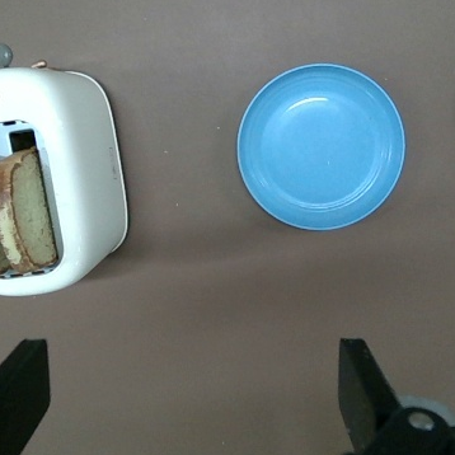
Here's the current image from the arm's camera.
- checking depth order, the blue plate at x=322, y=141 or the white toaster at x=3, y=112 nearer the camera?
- the white toaster
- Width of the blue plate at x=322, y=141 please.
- approx. 19.8 centimeters
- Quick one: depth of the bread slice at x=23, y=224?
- approx. 42.3 centimeters
